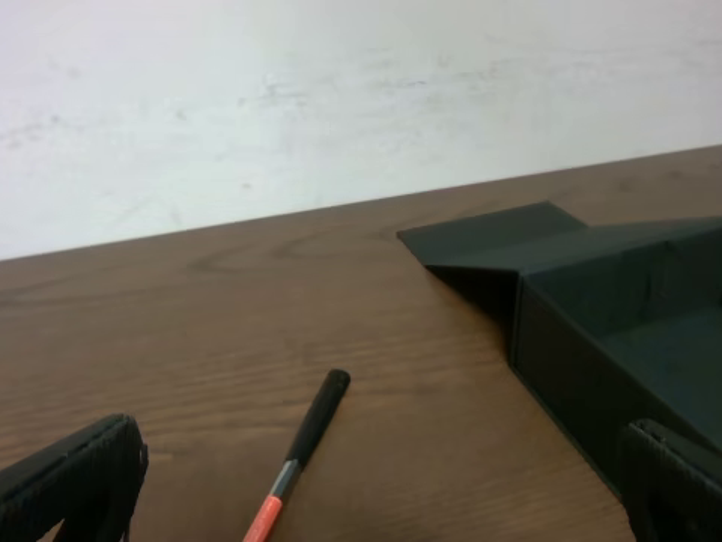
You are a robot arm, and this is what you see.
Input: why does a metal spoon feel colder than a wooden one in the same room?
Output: metal conducts heat away from your hand faster than wood does.
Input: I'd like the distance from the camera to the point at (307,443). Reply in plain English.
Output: 30.1 cm, roughly.
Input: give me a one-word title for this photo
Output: tabletop
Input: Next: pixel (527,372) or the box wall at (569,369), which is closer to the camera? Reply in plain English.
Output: It's the box wall at (569,369).
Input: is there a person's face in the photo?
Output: no, there's no face anywhere in view.
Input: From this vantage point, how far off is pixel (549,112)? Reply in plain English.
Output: It's roughly 62.5 cm from the lens.
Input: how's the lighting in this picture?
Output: it's a bit dim on the table, while the wall behind looks brighter.
